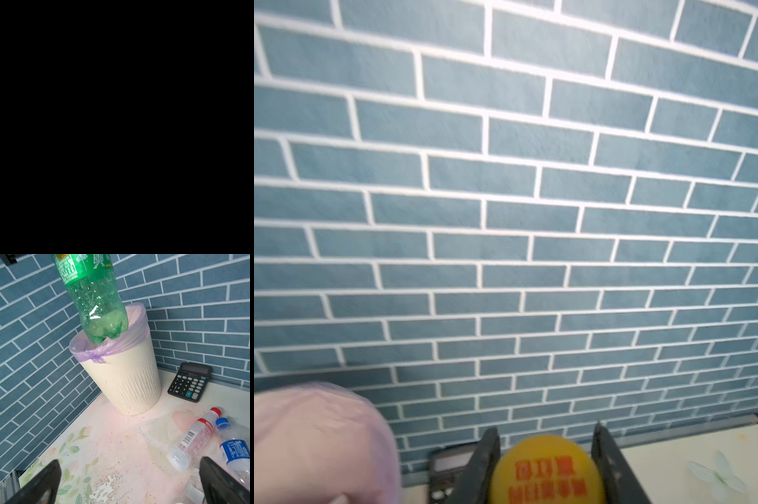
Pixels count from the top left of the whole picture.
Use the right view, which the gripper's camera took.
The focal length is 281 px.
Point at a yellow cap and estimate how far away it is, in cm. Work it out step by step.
Location: (547, 471)
Edge pixels: (495, 469), (598, 469)
Size in pixels = 598 - 495 = 103 px
True size ≈ 2.9 cm
Distance from the camera = focal length × true size / size in pixels = 281 × 2.9 / 103 = 7.9 cm
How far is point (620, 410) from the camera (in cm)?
62.2
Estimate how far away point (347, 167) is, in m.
0.291
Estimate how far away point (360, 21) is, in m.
0.242
